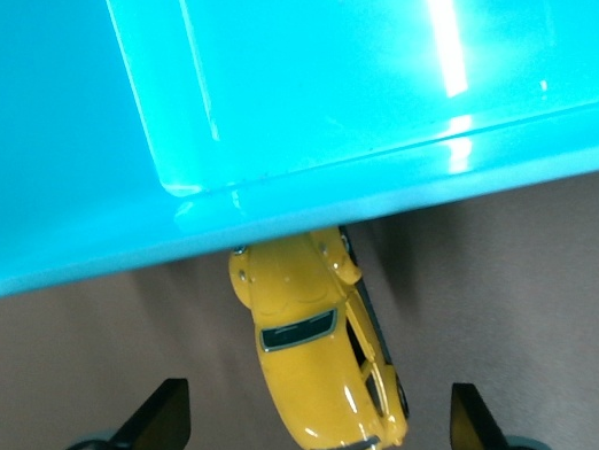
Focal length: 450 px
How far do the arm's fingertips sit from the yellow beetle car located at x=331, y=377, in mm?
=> 14
